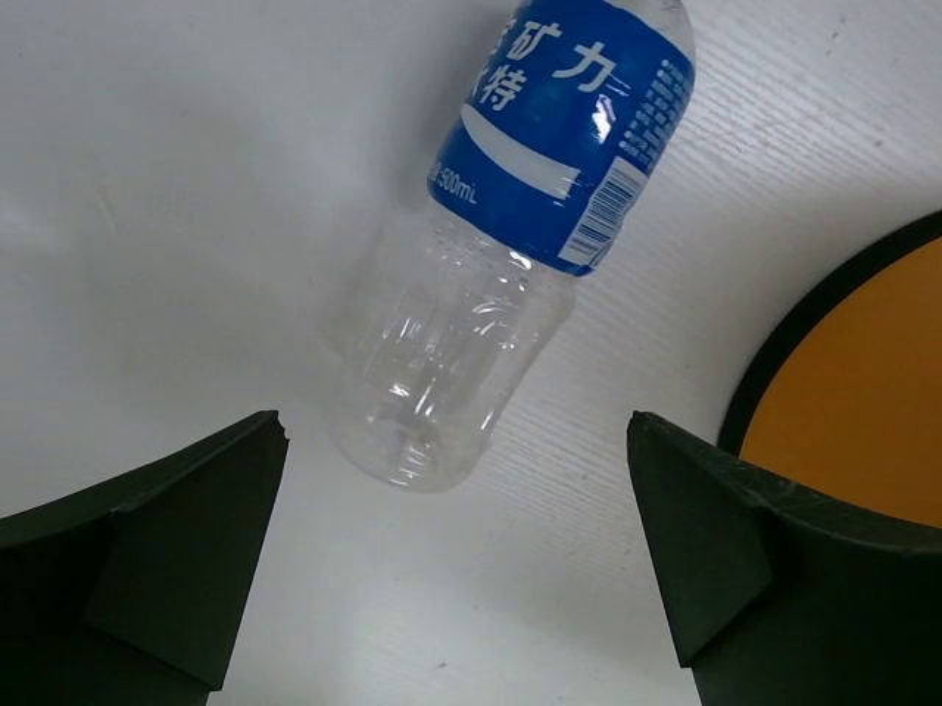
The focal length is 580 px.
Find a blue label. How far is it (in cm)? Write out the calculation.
Pixel: (577, 102)
Edge pixels: (479, 80), (649, 174)
Span in pixels = √((649 − 479)² + (174 − 80)²) = 194 px
Real span ≈ 5.6 cm
Depth = focal length × real span / span in pixels = 580 × 5.6 / 194 = 16.7 cm
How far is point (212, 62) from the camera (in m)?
0.20
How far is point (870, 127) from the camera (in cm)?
21.3
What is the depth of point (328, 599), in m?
0.30
